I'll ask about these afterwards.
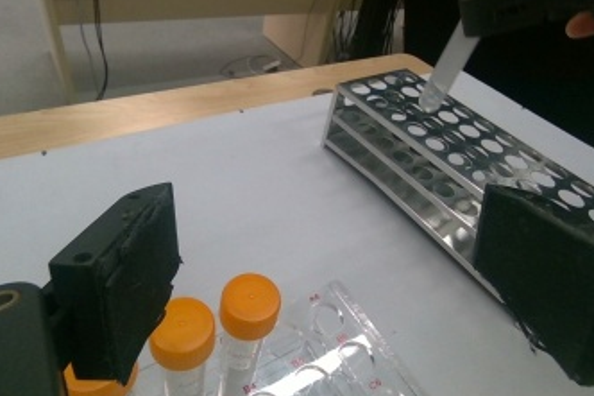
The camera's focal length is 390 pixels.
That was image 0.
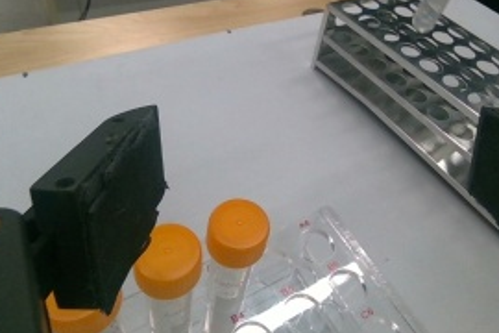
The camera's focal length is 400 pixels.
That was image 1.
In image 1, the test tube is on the left.
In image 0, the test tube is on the left.
